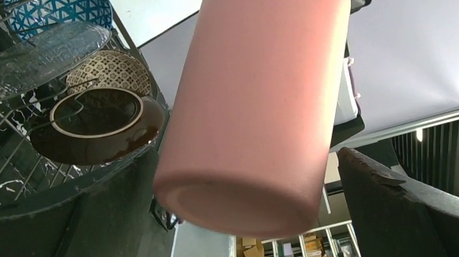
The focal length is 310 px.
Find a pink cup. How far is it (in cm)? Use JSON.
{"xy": [241, 172], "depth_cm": 10.0}
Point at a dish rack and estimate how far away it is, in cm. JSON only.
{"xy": [28, 174], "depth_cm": 37.2}
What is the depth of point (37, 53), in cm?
30.8
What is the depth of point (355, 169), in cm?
12.8
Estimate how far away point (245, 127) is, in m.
0.106
